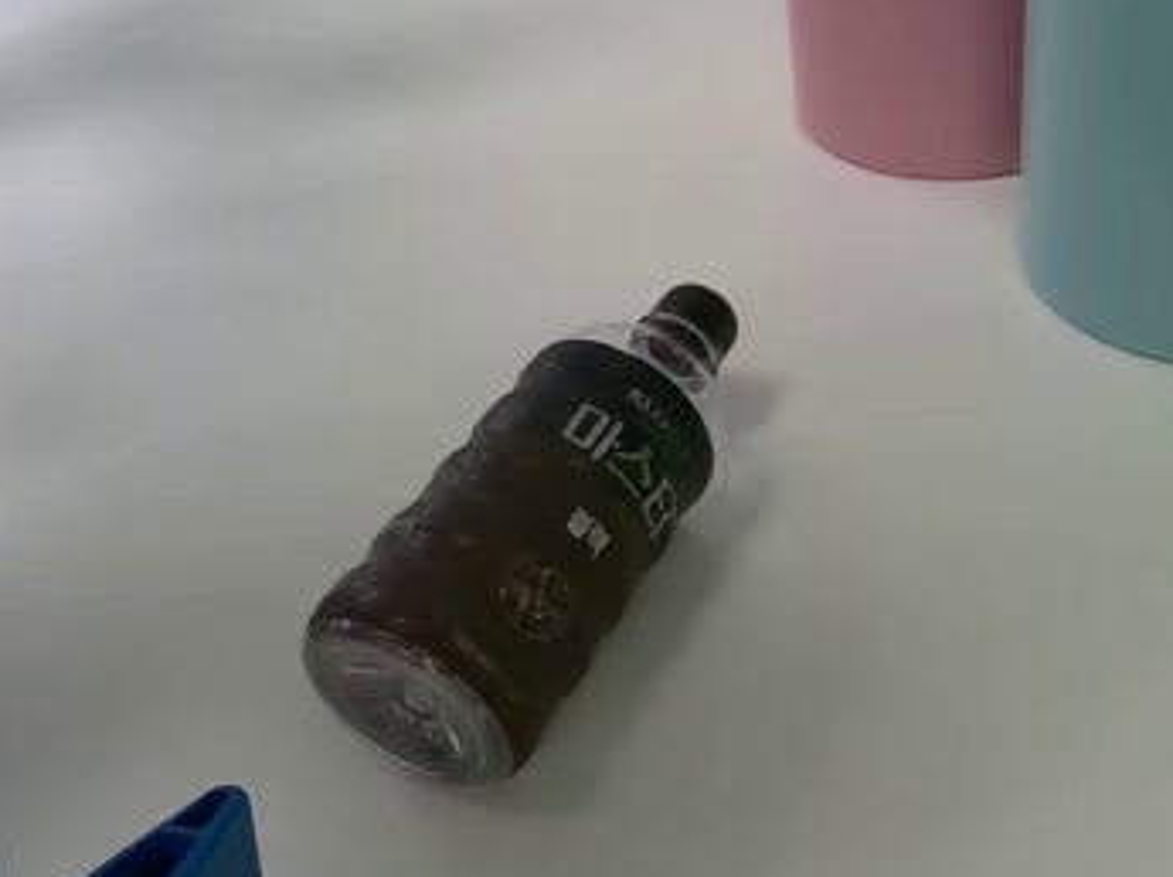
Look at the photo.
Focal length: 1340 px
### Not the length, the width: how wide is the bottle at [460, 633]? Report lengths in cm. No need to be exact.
about 6 cm

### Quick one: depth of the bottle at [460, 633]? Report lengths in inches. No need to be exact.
about 13 in

